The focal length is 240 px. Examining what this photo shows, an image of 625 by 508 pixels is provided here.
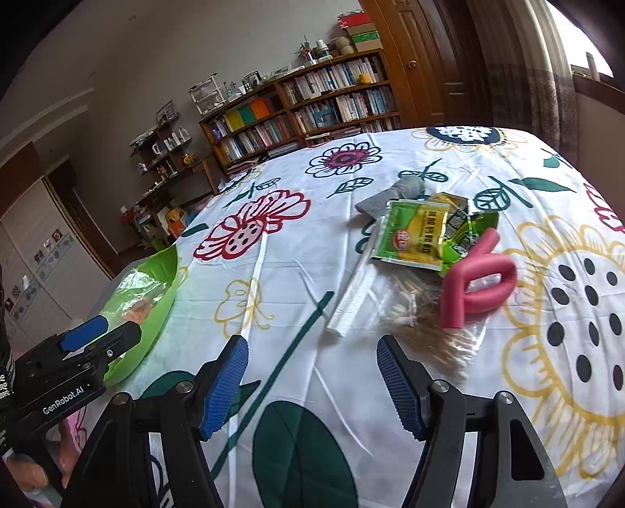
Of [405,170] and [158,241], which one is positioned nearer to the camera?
[405,170]

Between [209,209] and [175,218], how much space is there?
250.0cm

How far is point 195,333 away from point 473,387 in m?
0.256

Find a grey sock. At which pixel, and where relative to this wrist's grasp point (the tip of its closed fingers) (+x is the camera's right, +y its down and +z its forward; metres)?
(395, 194), offset (0.087, -0.125, 0.112)

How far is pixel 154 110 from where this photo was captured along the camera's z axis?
1.725 meters

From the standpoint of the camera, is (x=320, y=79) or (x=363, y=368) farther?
(x=320, y=79)

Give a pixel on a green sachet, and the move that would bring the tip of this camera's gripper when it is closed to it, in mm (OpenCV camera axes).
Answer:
[414,238], offset (83, -67, 59)

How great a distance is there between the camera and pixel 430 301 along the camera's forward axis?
0.157 m

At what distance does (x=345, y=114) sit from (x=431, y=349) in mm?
1840

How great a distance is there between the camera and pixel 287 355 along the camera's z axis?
0.179 meters

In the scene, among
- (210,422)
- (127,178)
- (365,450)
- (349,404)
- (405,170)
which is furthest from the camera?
(127,178)

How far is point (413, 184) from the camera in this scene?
0.802 ft

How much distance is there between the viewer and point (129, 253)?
10.701ft

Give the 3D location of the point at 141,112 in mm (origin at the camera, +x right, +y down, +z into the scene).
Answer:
(-1994, -1872, 1737)

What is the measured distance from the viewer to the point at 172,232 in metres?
2.548

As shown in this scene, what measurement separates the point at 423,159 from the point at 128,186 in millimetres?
3713

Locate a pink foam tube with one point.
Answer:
(479,279)

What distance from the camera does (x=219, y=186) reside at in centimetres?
203.5

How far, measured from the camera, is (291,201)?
35.3cm

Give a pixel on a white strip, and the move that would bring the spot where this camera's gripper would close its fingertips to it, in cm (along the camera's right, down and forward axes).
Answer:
[352, 301], offset (2.7, -1.7, 4.8)

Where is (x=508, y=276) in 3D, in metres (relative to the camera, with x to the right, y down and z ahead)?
(0.142, 0.000, 0.134)
